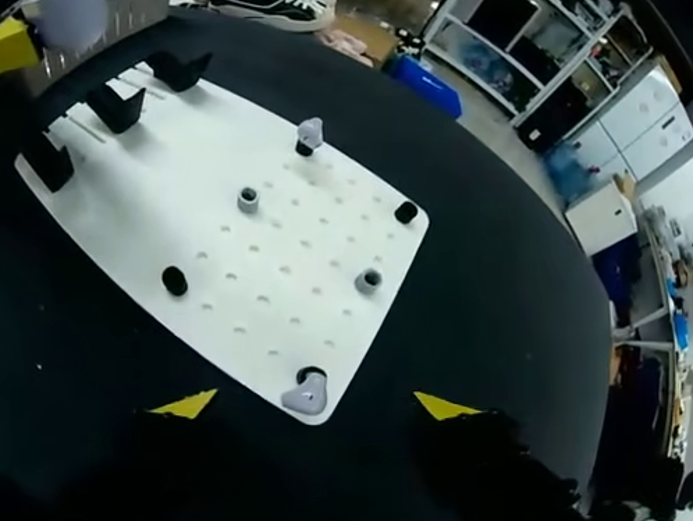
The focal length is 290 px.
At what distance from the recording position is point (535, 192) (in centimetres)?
32.6

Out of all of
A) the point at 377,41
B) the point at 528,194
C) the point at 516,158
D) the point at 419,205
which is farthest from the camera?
the point at 516,158

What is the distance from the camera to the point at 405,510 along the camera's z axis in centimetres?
12.5

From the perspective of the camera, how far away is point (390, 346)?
0.16 m

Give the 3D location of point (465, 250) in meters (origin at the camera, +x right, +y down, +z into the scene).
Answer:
(0.095, -0.010, 0.220)

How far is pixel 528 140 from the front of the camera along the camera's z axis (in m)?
2.27

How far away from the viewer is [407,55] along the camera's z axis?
47.96 inches

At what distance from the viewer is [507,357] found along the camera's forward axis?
0.642ft

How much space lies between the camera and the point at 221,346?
12.5 centimetres

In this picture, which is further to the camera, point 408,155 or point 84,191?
point 408,155

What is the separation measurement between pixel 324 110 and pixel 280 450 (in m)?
0.25

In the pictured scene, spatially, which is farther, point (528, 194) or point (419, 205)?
point (528, 194)

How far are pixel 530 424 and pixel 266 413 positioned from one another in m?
0.21

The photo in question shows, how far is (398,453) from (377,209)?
15.2cm

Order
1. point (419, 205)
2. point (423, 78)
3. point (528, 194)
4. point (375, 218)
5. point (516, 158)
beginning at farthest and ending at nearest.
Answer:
point (516, 158)
point (423, 78)
point (528, 194)
point (419, 205)
point (375, 218)

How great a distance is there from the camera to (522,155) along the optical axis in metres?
2.16

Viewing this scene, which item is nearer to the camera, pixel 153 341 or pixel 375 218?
pixel 153 341

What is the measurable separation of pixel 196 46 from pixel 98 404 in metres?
0.34

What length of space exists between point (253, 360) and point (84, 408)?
101 mm

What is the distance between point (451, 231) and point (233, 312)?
0.561 ft

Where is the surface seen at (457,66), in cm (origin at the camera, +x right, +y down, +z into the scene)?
(111.2, -189.2, 225.4)

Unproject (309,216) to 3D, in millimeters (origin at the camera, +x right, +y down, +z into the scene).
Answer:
(-21, -26, 171)

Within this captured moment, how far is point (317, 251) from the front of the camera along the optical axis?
163 mm
